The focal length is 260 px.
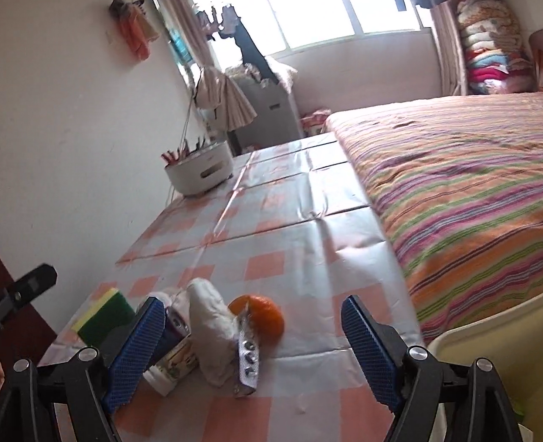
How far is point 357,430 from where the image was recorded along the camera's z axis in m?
0.135

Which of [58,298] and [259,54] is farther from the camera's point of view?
[259,54]

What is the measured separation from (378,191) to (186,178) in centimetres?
53.3

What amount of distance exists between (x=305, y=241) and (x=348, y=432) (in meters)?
0.276

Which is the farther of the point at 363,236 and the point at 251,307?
the point at 363,236

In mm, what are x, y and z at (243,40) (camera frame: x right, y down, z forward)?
(-178, -1344, 1599)

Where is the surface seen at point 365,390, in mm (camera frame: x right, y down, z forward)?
(77, 131, 164)

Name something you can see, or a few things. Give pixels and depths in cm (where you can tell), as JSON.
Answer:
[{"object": "tissue", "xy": [212, 329], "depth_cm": 21.2}, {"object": "yellow-green sponge", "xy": [104, 316], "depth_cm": 27.5}, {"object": "cream bin", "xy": [505, 363]}, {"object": "orange", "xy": [261, 314], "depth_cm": 23.9}, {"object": "blister pack", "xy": [248, 348], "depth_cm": 21.1}]

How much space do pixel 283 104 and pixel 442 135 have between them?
65.53 inches

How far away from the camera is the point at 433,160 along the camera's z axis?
1.536ft

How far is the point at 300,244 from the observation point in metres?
0.380

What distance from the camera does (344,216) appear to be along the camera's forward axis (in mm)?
410

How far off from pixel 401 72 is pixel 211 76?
1962mm

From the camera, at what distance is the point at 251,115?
1.804m

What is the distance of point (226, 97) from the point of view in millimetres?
1698

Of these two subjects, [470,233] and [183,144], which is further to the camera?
[183,144]

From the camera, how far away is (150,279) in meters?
0.422

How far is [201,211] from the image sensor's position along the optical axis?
2.132ft
